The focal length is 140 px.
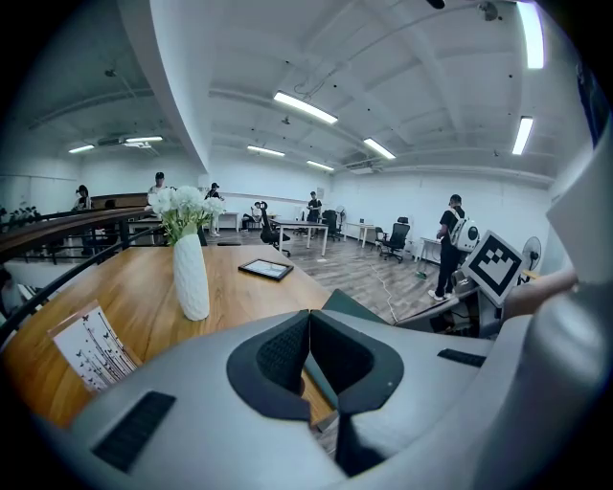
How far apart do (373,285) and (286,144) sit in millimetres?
5277

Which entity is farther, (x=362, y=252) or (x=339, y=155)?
(x=339, y=155)

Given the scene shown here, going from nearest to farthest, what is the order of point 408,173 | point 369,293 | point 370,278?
point 369,293
point 370,278
point 408,173

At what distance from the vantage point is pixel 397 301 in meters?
1.76

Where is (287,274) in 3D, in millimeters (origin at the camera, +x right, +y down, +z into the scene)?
(-87, 141, 620)

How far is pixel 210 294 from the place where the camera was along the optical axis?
0.39m

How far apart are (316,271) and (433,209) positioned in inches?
162.53

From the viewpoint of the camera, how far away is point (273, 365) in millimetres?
64

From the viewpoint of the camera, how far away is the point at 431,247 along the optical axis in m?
3.56

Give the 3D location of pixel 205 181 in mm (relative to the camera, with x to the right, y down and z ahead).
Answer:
(-3692, -2200, 4353)

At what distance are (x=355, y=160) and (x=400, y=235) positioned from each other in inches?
140.56

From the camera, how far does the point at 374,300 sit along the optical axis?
5.904 ft

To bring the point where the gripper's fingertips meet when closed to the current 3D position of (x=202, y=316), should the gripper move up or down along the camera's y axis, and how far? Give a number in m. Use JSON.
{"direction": "down", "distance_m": 0.126}

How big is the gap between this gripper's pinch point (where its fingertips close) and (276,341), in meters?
0.05

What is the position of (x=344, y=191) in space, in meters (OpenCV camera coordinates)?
(1.681, -2.307, 6.308)

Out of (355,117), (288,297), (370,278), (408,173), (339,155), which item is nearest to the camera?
(288,297)

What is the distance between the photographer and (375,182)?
516.9cm

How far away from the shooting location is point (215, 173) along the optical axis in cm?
451.8

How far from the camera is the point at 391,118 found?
2661 mm

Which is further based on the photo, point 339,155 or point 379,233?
point 339,155

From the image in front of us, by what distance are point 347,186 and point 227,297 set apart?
6714mm

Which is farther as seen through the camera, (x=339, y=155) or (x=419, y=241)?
(x=339, y=155)

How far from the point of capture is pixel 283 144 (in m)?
4.62

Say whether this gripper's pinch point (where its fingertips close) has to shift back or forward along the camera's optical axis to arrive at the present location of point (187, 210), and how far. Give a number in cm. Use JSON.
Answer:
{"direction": "forward", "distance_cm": 12.5}

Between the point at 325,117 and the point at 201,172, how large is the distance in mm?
4539

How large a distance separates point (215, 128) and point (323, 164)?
4.10m

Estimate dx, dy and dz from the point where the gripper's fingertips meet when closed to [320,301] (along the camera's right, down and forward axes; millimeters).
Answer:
(33, 139, 330)
